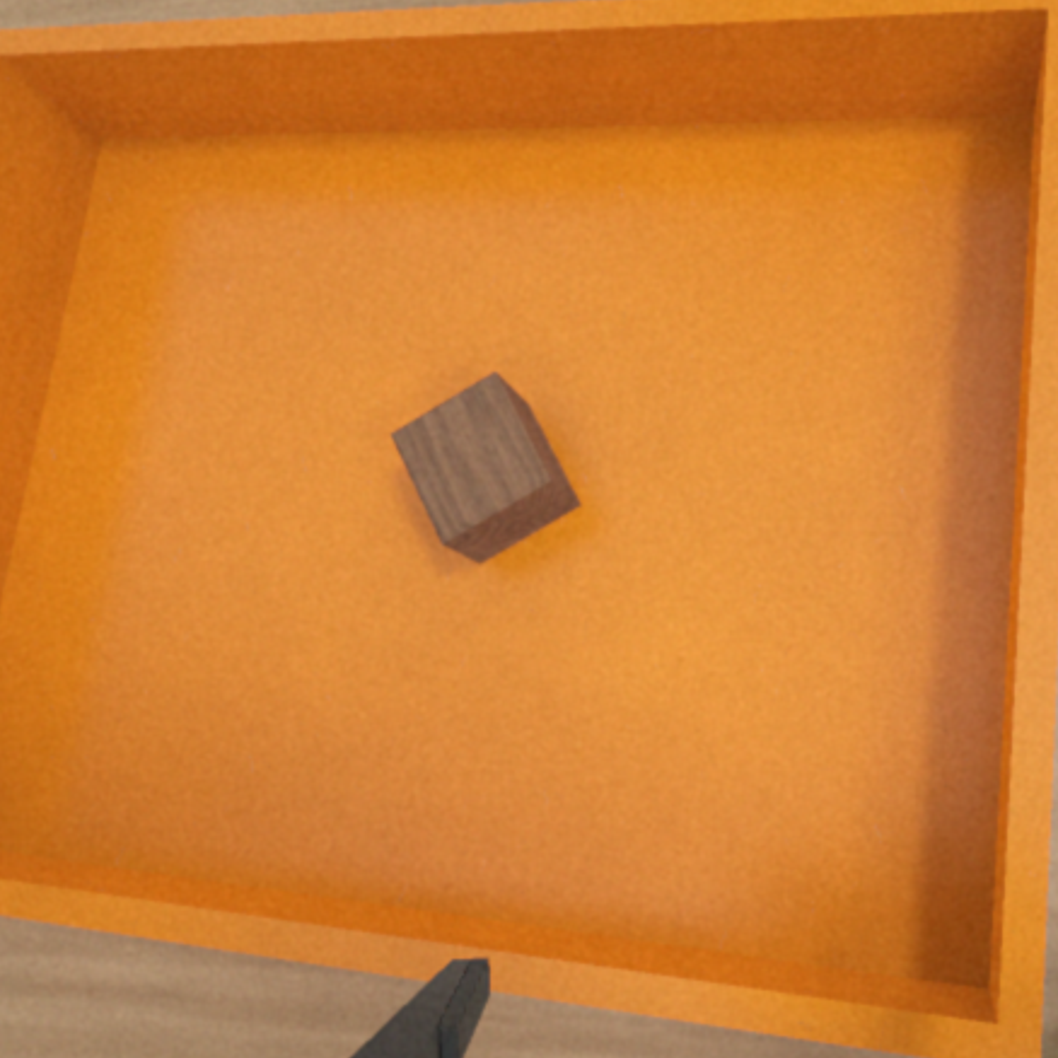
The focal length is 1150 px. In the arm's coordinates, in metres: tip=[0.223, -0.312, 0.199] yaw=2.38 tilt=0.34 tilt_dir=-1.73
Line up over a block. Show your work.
Block: at (484, 469)
Going straight down, the gripper lands at: (845, 906)
Gap right in the image ≈ -0.082 m
Gap up in the image ≈ 0.102 m
Image right, in the arm's axes = (cos(yaw), sin(yaw)) = (cos(2.38), sin(2.38)) = (-0.724, 0.690)
Image up, in the arm's axes = (-sin(yaw), cos(yaw)) = (-0.690, -0.724)
Move = gap right · image right + gap up · image up = -0.082 · (-0.724, 0.690) + 0.102 · (-0.690, -0.724) = (-0.011, -0.130) m
Goal = tip + move = (0.223, -0.312) + (-0.011, -0.130) = (0.212, -0.442) m
Distance to move = √((-0.011)² + (-0.130)²) = 0.130 m
Lined up to begin with (within 0.02 m)? 0.130 ≥ 0.02, so no
